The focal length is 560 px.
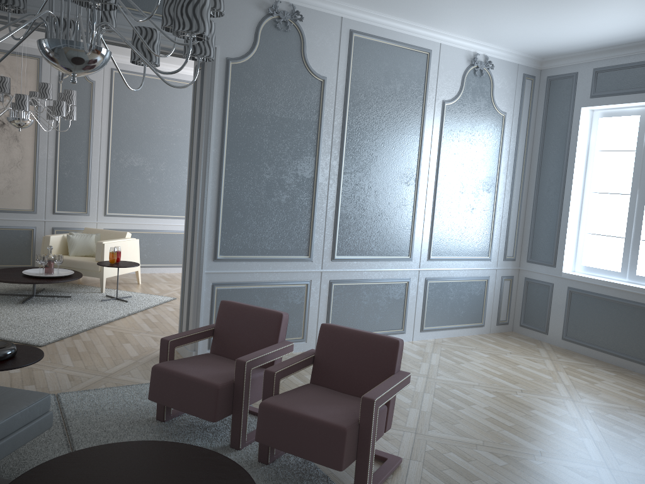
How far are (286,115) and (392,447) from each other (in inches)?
96.8

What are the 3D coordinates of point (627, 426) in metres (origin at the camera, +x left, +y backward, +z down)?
(-1.90, -3.49, 1.21)

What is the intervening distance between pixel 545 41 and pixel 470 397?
3123mm

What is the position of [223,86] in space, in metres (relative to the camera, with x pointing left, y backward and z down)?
(0.69, -3.93, -1.03)

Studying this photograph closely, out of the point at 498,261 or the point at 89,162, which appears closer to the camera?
the point at 498,261

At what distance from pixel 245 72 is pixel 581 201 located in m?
3.40

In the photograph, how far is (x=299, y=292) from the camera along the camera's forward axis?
4.43 metres

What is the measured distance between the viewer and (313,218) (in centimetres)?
440

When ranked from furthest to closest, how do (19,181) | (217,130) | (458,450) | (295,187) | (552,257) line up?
(19,181), (552,257), (295,187), (217,130), (458,450)

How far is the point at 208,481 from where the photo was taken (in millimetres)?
2043

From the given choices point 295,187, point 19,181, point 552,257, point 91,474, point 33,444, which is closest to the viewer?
point 91,474

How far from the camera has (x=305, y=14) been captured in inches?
165

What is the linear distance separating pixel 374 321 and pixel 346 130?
1.66m

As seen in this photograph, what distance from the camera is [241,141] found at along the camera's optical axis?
13.2ft

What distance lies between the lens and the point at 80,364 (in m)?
3.82

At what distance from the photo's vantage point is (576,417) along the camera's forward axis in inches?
141

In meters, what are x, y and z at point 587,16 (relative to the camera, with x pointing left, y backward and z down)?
(-1.97, -4.14, -1.60)

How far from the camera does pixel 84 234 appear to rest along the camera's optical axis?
652 centimetres

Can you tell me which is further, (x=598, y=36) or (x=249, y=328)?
(x=598, y=36)

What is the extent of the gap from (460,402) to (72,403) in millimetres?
2386

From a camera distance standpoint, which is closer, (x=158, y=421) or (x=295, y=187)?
(x=158, y=421)

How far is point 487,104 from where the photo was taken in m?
5.24

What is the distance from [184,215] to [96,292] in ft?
6.15
